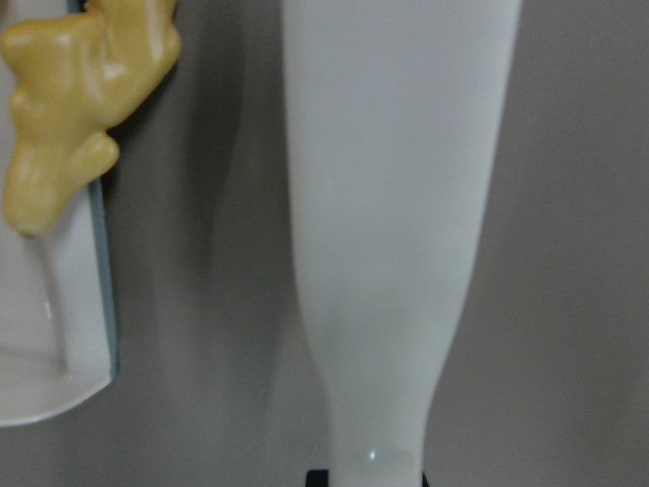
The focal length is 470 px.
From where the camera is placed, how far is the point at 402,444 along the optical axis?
146mm

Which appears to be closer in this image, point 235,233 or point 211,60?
point 211,60

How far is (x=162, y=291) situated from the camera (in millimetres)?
240

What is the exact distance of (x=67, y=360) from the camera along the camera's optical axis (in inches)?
9.53

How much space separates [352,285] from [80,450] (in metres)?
0.211

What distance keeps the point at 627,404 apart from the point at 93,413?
306 mm

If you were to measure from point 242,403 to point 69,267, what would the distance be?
11.6cm

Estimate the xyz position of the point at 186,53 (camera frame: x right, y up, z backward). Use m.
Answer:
(-0.061, 0.082, -0.205)

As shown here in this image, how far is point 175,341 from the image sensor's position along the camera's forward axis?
9.80 inches

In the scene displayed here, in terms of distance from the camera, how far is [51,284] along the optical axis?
0.228 meters

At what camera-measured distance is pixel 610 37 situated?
0.691 ft

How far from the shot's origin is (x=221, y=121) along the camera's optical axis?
214mm

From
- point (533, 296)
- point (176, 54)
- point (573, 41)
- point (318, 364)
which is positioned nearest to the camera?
point (318, 364)

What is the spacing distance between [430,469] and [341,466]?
0.163 metres

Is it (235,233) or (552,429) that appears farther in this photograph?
(552,429)

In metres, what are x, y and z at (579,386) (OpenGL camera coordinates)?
(0.145, -0.083, -0.268)

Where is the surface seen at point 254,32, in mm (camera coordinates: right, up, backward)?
(-31, 91, -203)

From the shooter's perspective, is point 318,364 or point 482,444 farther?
point 482,444

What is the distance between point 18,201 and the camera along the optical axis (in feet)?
0.601

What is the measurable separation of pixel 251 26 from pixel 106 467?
0.835 feet

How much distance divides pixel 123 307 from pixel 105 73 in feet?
0.391

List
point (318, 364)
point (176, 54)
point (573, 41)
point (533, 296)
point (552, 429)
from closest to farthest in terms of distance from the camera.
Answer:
point (318, 364)
point (176, 54)
point (573, 41)
point (533, 296)
point (552, 429)

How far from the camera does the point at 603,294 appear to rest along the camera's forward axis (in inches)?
9.87
